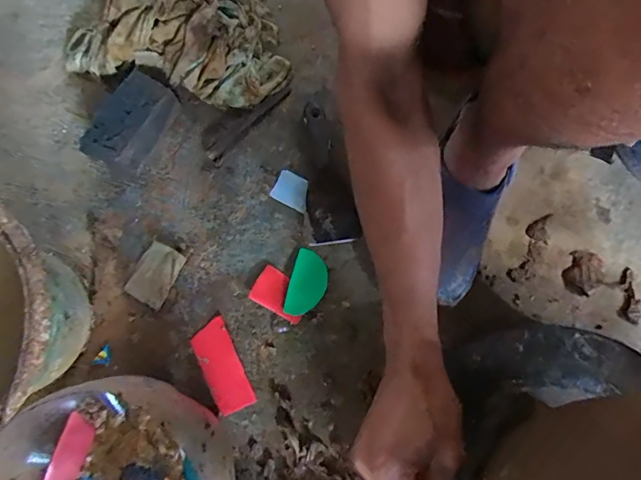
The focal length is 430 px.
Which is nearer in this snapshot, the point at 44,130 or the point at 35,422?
the point at 35,422

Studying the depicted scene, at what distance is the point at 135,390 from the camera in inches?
16.78

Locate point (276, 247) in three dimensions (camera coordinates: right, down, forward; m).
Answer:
(-0.056, 0.010, 0.559)

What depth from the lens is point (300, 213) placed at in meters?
0.56

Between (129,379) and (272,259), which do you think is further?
(272,259)

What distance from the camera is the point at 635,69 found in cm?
14.7

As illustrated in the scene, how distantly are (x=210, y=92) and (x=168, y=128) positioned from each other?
7.4cm

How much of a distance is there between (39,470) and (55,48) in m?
0.56

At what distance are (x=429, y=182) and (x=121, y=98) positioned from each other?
0.40 m

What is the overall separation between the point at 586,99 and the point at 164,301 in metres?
0.50

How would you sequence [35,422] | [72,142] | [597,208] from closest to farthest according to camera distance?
1. [35,422]
2. [597,208]
3. [72,142]

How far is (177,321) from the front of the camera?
21.65 inches

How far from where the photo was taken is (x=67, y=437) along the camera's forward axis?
1.637 ft

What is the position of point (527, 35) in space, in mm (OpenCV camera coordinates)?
(93, -92, 195)

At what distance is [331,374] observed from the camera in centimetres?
52.3

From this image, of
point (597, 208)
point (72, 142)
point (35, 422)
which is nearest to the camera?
point (35, 422)

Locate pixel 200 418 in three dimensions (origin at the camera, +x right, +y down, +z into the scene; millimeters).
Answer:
(-121, 180, 437)

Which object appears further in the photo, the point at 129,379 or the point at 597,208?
the point at 597,208

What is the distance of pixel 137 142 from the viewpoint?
55.9 centimetres

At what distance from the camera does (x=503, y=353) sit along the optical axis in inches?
17.04

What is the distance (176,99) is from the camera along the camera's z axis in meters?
0.59

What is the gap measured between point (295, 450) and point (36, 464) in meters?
0.29

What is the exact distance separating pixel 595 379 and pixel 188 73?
58.6 cm
